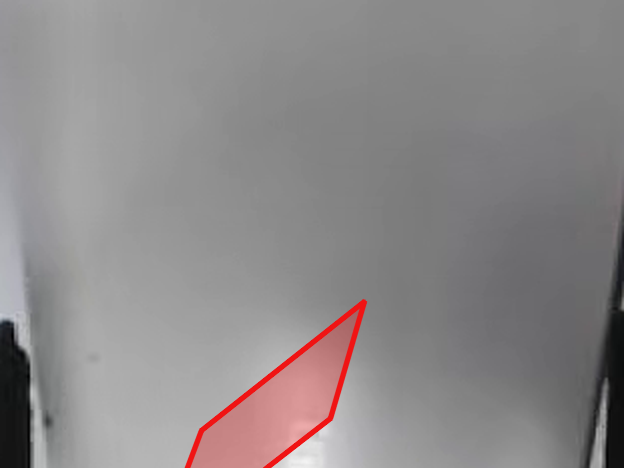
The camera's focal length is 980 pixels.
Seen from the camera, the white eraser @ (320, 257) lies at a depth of 10.4 centimetres.
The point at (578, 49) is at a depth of 9.7 centimetres.
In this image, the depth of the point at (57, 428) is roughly 11.8 centimetres.
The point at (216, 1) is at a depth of 9.5 centimetres.
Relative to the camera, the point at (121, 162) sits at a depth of 10.1 centimetres.
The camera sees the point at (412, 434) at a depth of 11.4 centimetres.
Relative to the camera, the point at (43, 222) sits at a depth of 10.7 centimetres.
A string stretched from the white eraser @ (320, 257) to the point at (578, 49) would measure 3.4 centimetres.
